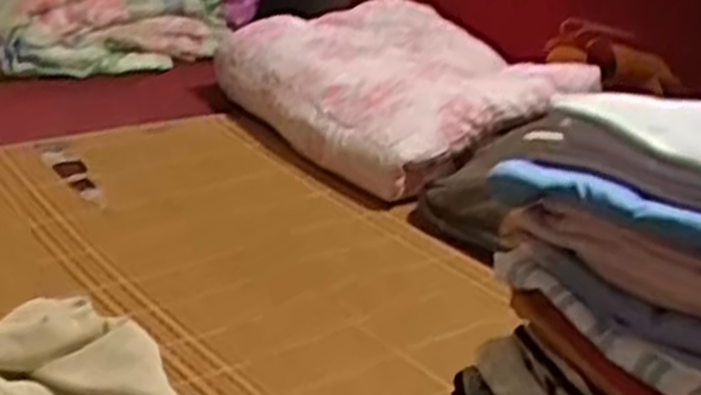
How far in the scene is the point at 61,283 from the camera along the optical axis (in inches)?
38.93

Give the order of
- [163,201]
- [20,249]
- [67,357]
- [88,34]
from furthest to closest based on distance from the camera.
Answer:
[88,34]
[163,201]
[20,249]
[67,357]

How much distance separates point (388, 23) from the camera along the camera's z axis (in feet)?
5.122

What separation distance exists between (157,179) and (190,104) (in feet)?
0.919

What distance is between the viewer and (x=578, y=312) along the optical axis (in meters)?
0.730

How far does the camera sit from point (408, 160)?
118.9 centimetres

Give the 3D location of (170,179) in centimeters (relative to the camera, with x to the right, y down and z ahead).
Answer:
(-22.3, -2.3, 124.8)

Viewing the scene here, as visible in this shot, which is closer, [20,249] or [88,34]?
[20,249]

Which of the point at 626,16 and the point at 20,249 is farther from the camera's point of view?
the point at 626,16

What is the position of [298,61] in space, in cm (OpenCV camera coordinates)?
(-7.2, -18.5, 138.2)

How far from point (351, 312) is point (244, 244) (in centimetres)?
19.8

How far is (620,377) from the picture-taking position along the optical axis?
70.3 cm

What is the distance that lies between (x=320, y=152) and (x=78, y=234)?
331 millimetres

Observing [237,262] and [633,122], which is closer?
[633,122]

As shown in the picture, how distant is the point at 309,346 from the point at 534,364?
287 mm

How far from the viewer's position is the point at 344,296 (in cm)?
104.5

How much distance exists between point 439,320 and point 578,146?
0.886 ft

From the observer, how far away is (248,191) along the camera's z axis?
48.94 inches

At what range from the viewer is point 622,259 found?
70.9 cm

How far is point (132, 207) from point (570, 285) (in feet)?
2.047

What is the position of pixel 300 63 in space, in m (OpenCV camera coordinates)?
(-0.067, -0.183, 1.377)

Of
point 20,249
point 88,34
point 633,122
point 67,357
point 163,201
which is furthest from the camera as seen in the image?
point 88,34

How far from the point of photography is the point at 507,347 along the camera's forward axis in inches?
30.41
